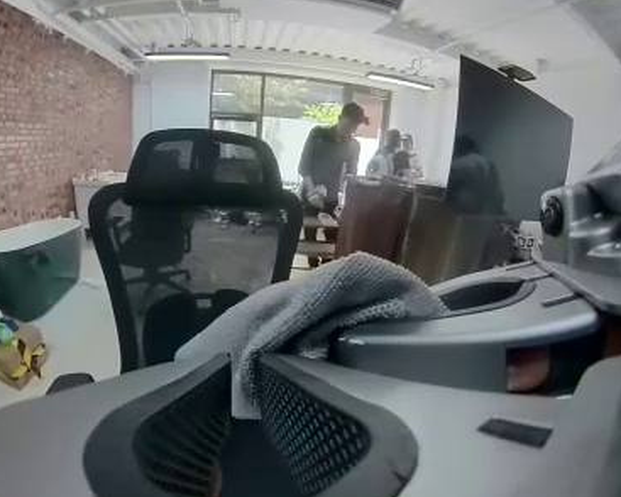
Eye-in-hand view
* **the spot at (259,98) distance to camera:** 372.7 cm
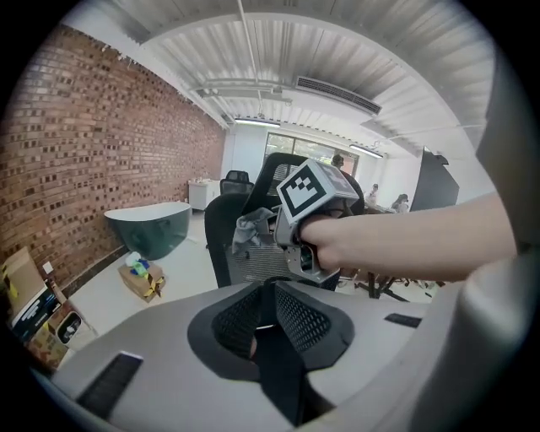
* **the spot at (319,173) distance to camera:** 13.9 cm
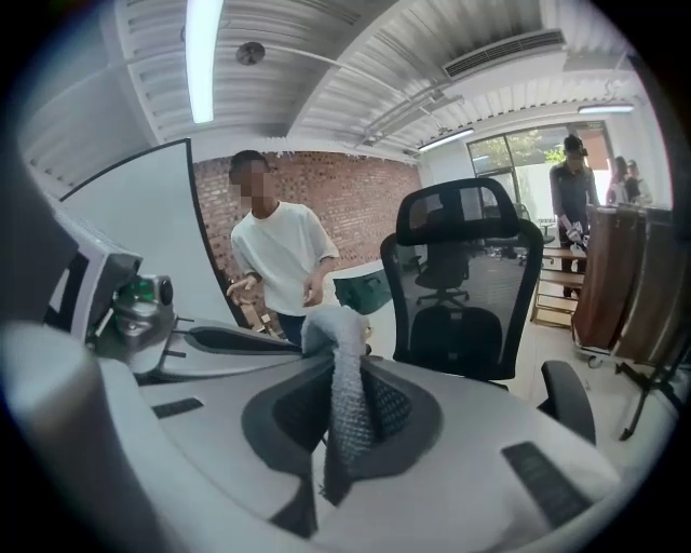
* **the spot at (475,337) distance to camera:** 41.7 cm
